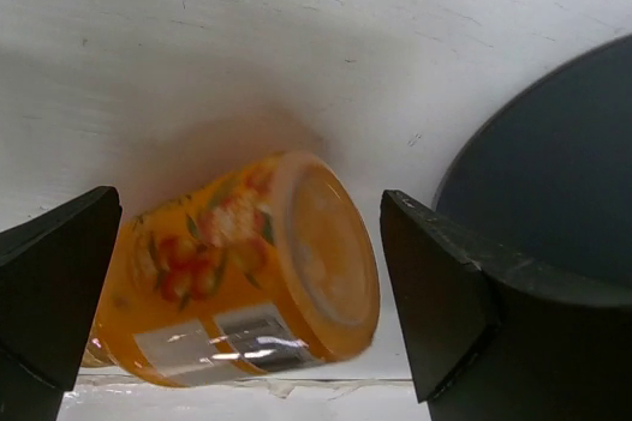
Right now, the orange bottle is 3.1 cm from the gripper tips.
